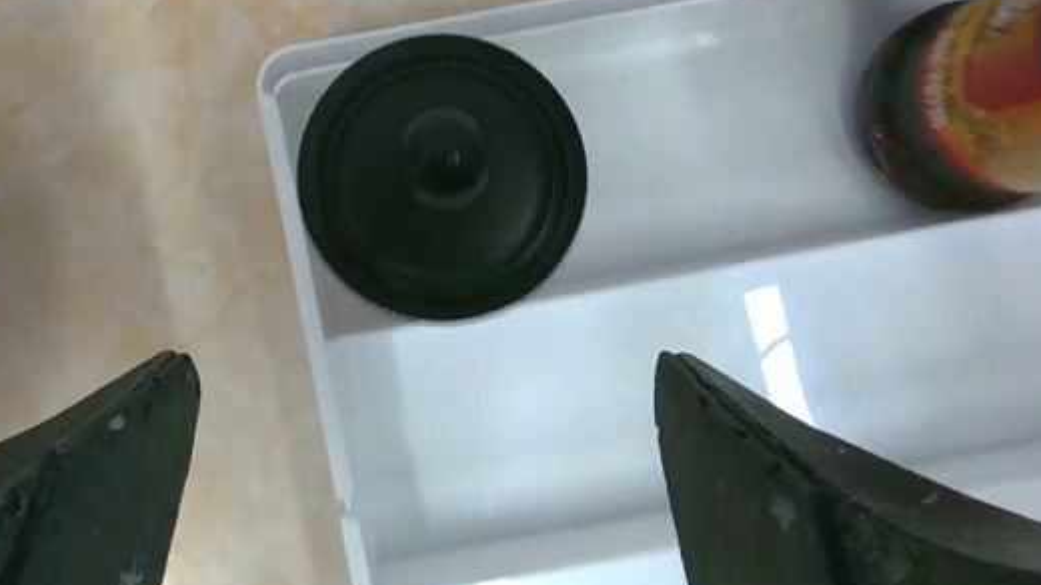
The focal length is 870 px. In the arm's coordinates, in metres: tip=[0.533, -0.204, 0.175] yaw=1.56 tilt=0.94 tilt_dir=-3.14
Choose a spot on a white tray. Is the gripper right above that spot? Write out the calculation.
White tray: pixel (1005, 343)
Spot straight below the gripper: (432, 348)
Offset right in the picture ≈ 0.193 m
Offset up in the picture ≈ 0.001 m
Picture right, in the arm's axes = (cos(yaw), sin(yaw)) = (cos(1.56), sin(1.56)) = (0.011, 1.000)
Picture up, in the arm's axes = (-sin(yaw), cos(yaw)) = (-1.000, 0.011)
Move = offset right × picture right + offset up × picture up = 0.193 × (0.011, 1.000) + 0.001 × (-1.000, 0.011) = (0.001, 0.193) m
New position = tip + move = (0.533, -0.204) + (0.001, 0.193) = (0.534, -0.011) m
Distance to move = √(0.001² + 0.193²) = 0.193 m
Lined up (within 0.02 m)? 0.193 ≥ 0.02, so no
